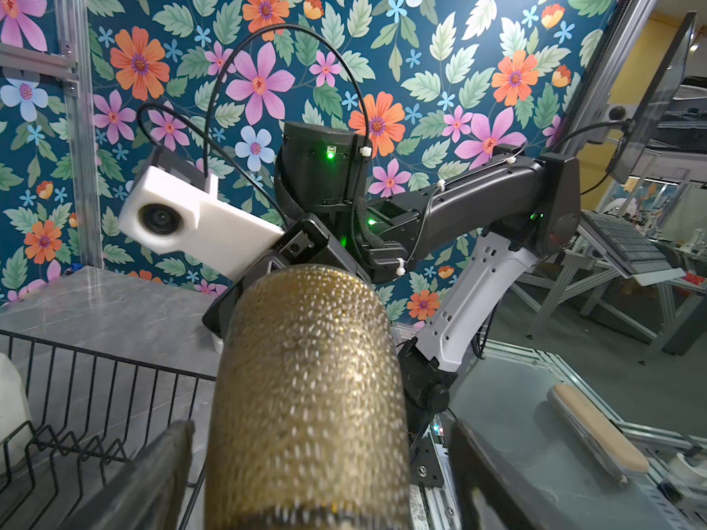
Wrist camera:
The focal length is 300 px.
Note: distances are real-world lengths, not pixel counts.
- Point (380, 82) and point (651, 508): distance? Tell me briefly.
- About 85 cm apart.
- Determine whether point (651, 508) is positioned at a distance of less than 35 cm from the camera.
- Nope.
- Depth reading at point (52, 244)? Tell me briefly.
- Somewhere near 58 cm.
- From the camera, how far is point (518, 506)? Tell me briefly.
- That's 6 cm.
